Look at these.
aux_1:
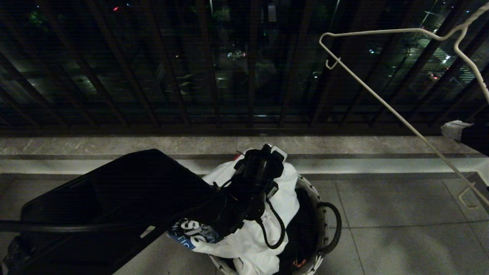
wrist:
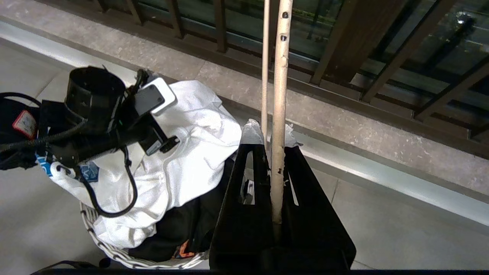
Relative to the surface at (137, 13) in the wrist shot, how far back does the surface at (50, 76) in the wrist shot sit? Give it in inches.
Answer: 14.3 in
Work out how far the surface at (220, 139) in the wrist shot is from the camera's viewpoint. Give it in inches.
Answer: 20.7 in
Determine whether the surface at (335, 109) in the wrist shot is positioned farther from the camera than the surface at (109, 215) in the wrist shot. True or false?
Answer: true
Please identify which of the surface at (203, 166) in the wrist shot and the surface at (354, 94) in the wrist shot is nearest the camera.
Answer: the surface at (203, 166) in the wrist shot
